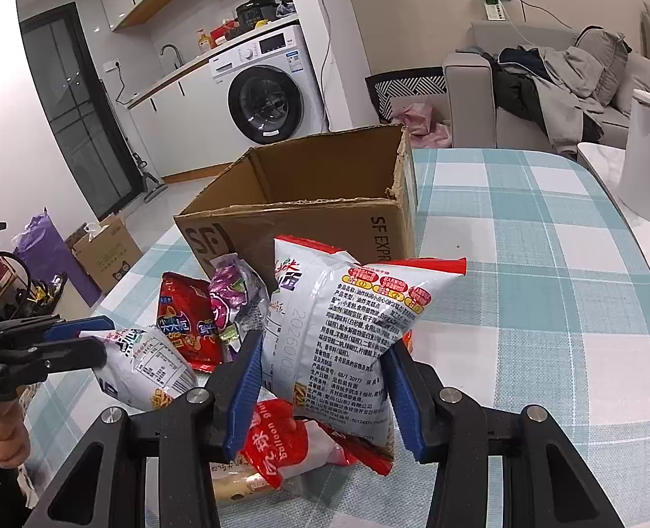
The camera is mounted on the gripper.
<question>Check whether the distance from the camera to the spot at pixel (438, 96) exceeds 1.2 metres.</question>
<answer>Yep.</answer>
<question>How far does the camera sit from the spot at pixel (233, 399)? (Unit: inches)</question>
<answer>3.0 inches.</answer>
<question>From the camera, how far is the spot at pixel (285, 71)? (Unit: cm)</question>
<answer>163.3 centimetres.</answer>
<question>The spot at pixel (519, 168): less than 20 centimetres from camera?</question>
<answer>Nope.</answer>
